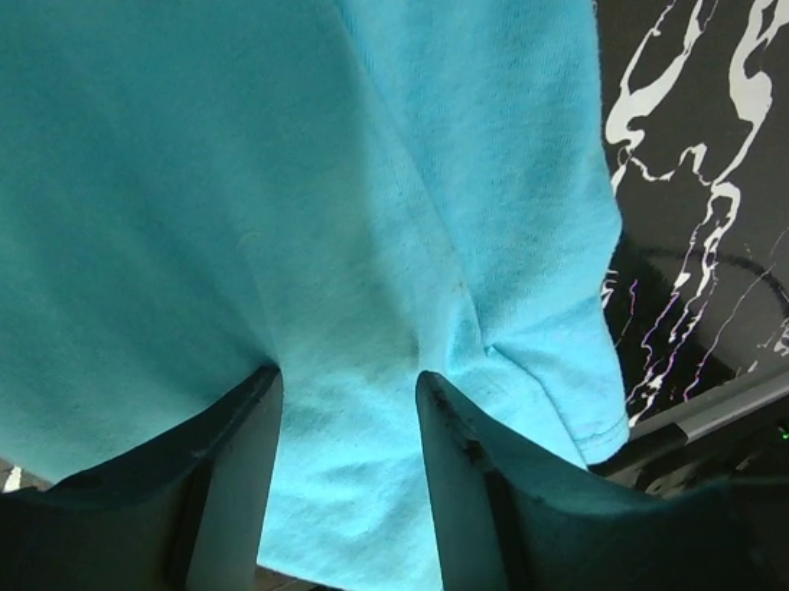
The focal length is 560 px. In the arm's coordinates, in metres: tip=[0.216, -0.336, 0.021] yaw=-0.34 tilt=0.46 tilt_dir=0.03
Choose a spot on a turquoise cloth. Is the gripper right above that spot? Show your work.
Turquoise cloth: pixel (173, 175)
Going straight down, the gripper lands at: (340, 377)
Error right in the image ≈ -0.031 m
Error up in the image ≈ 0.062 m
Image right, in the arm's axes = (cos(yaw), sin(yaw)) = (cos(-0.34), sin(-0.34)) = (0.943, -0.333)
Image up, in the arm's axes = (-sin(yaw), cos(yaw)) = (0.333, 0.943)
Move = error right * image right + error up * image up = -0.031 * (0.943, -0.333) + 0.062 * (0.333, 0.943) = (-0.009, 0.069) m
Goal = tip + move = (0.216, -0.336) + (-0.009, 0.069) = (0.207, -0.267) m
Distance to move = sqrt((-0.009)^2 + 0.069^2) = 0.070 m
Lined up (within 0.02 m)? 0.070 >= 0.02, so no
